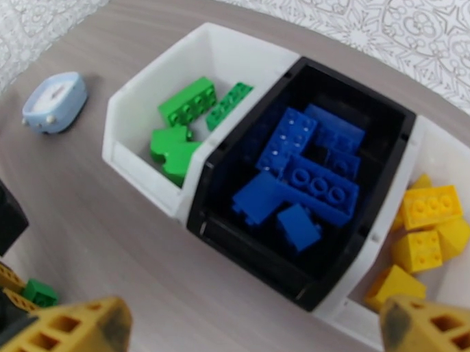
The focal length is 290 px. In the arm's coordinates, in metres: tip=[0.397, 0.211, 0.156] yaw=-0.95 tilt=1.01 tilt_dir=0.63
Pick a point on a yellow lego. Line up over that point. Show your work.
Yellow lego: at (436, 205)
Spot straight below the gripper: (267, 323)
Offset right in the picture ≈ 0.151 m
Offset up in the picture ≈ 0.081 m
Picture right, in the arm's axes = (cos(yaw), sin(yaw)) = (cos(-0.95), sin(-0.95)) = (0.582, -0.813)
Picture up, in the arm's axes = (-sin(yaw), cos(yaw)) = (0.813, 0.582)
Move = offset right × picture right + offset up × picture up = 0.151 × (0.582, -0.813) + 0.081 × (0.813, 0.582) = (0.154, -0.076) m
Goal = tip + move = (0.397, 0.211) + (0.154, -0.076) = (0.551, 0.135) m
Distance to move = √(0.154² + (-0.076)²) = 0.172 m
Lined up already (within 0.02 m)? 0.172 ≥ 0.02, so no
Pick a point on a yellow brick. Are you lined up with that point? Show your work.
Yellow brick: at (416, 253)
Spot straight below the gripper: (267, 323)
Offset right in the picture ≈ 0.122 m
Offset up in the picture ≈ 0.043 m
Picture right, in the arm's axes = (cos(yaw), sin(yaw)) = (cos(-0.95), sin(-0.95)) = (0.582, -0.813)
Picture up, in the arm's axes = (-sin(yaw), cos(yaw)) = (0.813, 0.582)
Move = offset right × picture right + offset up × picture up = 0.122 × (0.582, -0.813) + 0.043 × (0.813, 0.582) = (0.106, -0.074) m
Goal = tip + move = (0.397, 0.211) + (0.106, -0.074) = (0.503, 0.137) m
Distance to move = √(0.106² + (-0.074)²) = 0.129 m
Lined up (within 0.02 m)? 0.129 ≥ 0.02, so no
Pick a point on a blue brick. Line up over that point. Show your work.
Blue brick: at (301, 232)
Spot straight below the gripper: (267, 323)
Offset right in the picture ≈ 0.026 m
Offset up in the picture ≈ 0.064 m
Picture right, in the arm's axes = (cos(yaw), sin(yaw)) = (cos(-0.95), sin(-0.95)) = (0.582, -0.813)
Picture up, in the arm's axes = (-sin(yaw), cos(yaw)) = (0.813, 0.582)
Move = offset right × picture right + offset up × picture up = 0.026 × (0.582, -0.813) + 0.064 × (0.813, 0.582) = (0.067, 0.016) m
Goal = tip + move = (0.397, 0.211) + (0.067, 0.016) = (0.464, 0.227) m
Distance to move = √(0.067² + 0.016²) = 0.069 m
Lined up already (within 0.02 m)? 0.069 ≥ 0.02, so no
